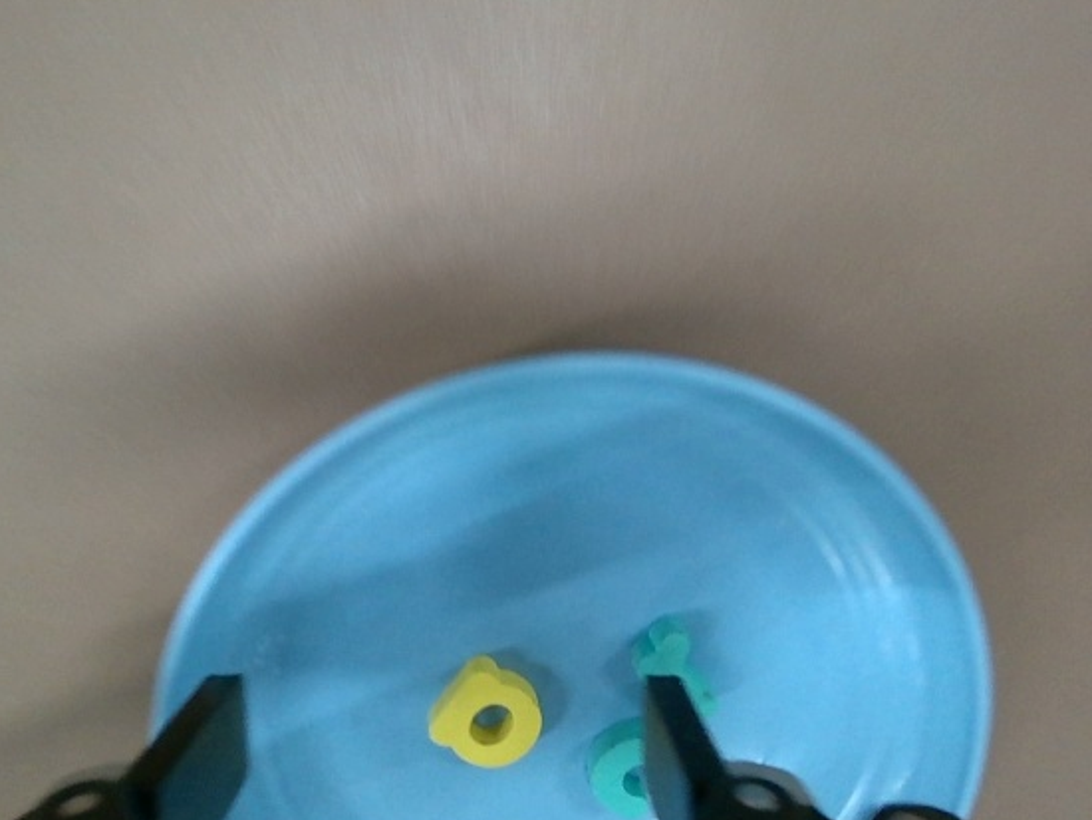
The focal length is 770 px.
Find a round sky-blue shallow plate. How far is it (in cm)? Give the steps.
Position in the image: (451, 501)
Opposite edges: (177, 615), (979, 615)
Size in pixels = 979 - 177 = 802 px
Physical size ~ 18.1 cm
Depth = focal length * physical size / size in pixels = 770 * 18.1 / 802 = 17.4 cm
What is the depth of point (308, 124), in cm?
17.0
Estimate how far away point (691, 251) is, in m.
0.18
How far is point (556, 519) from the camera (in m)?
0.19
